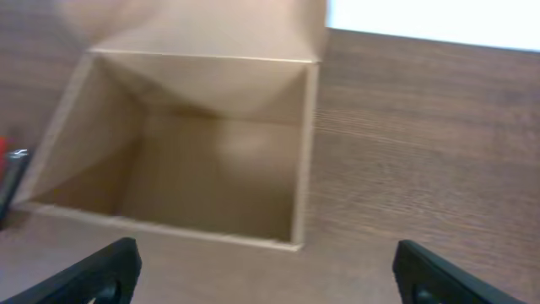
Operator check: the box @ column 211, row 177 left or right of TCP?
left
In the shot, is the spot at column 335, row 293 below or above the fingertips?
below
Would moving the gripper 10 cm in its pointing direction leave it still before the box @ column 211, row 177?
yep
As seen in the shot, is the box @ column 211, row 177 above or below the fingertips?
above
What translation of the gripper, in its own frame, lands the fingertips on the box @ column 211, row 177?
left by 6.0 cm, down by 7.3 cm, forward by 17.6 cm
